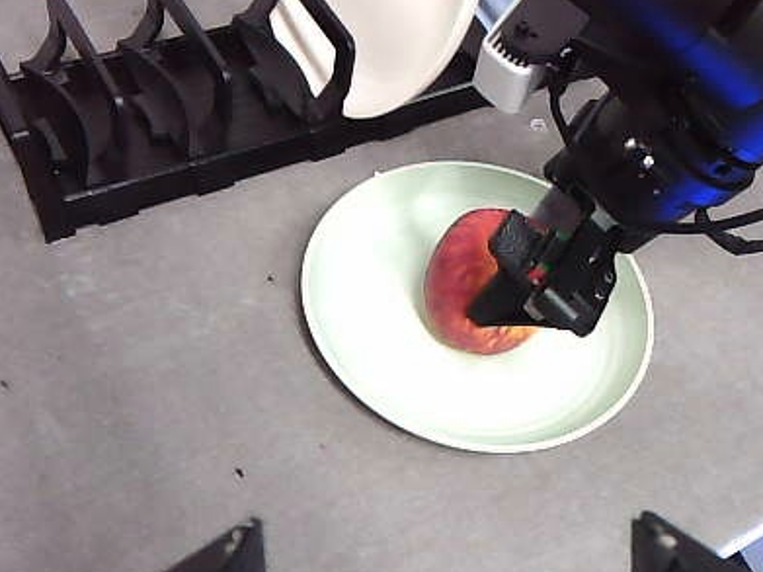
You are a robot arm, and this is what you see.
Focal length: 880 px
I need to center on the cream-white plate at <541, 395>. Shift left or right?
Right.
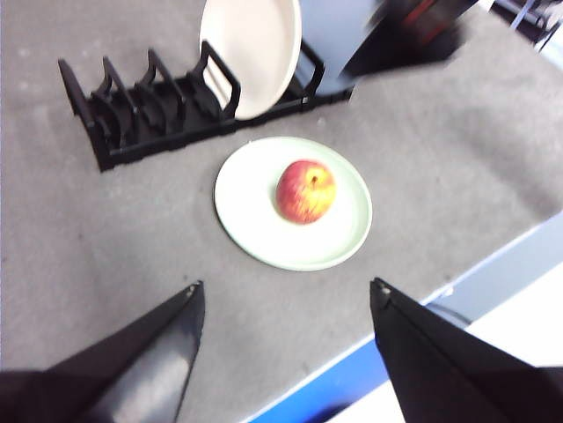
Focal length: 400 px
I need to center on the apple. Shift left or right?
Right.
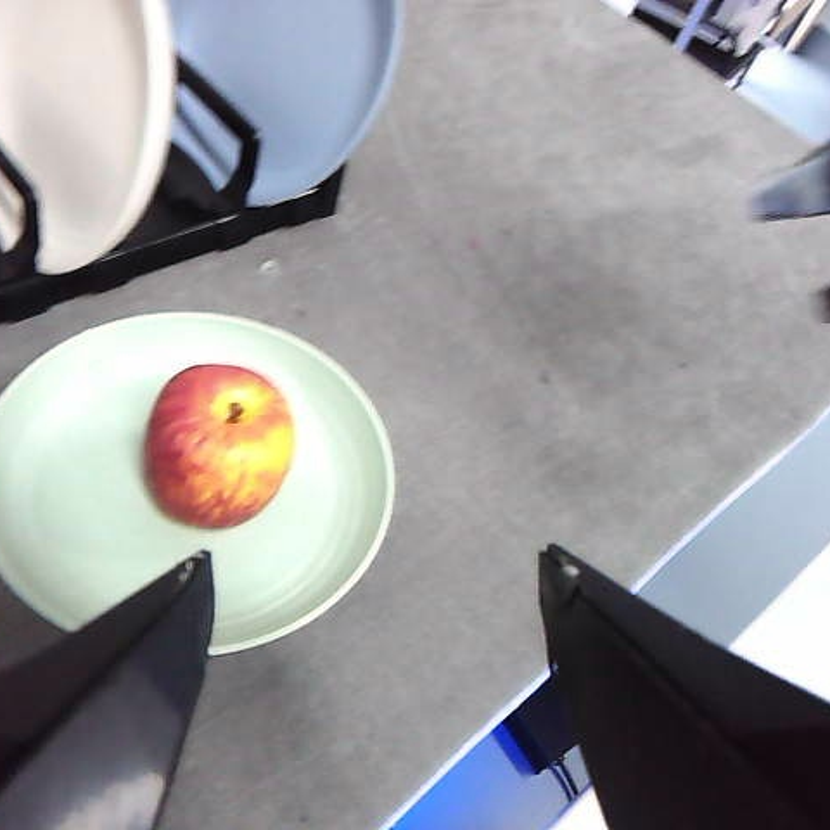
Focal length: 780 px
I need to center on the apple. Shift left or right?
Left.
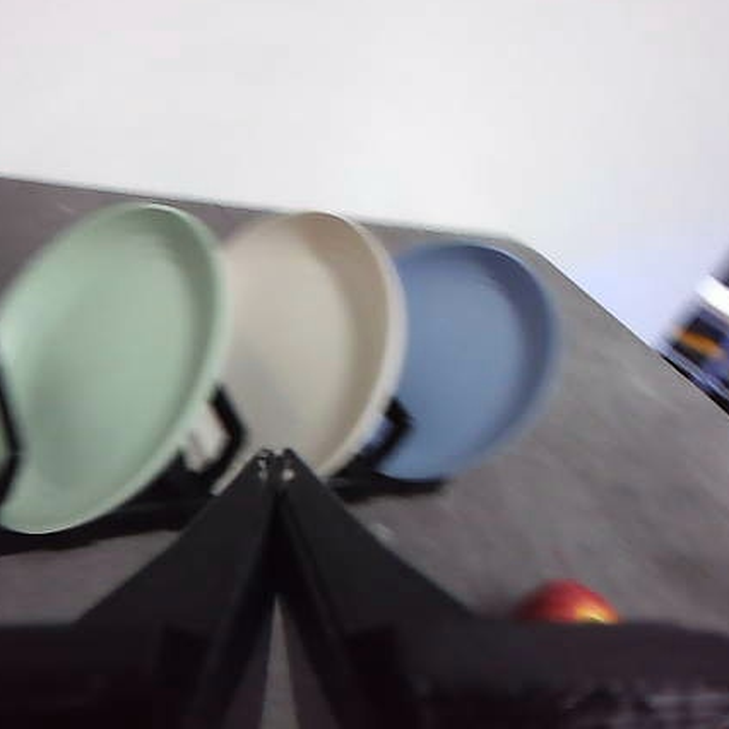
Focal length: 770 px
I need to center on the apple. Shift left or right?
Right.
